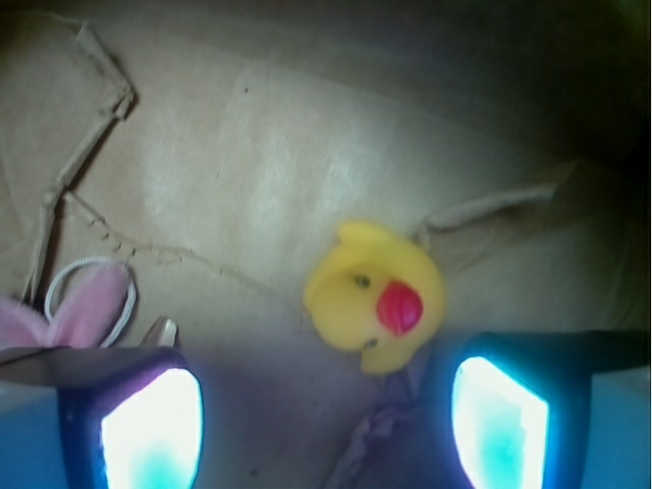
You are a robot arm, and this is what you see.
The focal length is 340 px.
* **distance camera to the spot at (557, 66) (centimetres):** 9.8
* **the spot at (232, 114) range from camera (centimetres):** 10.6
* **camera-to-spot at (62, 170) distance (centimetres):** 10.7
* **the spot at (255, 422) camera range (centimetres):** 10.1
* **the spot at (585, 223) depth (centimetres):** 9.8
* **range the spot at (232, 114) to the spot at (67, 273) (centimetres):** 7.4
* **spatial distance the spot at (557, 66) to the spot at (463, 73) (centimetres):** 3.1
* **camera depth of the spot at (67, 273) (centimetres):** 10.5
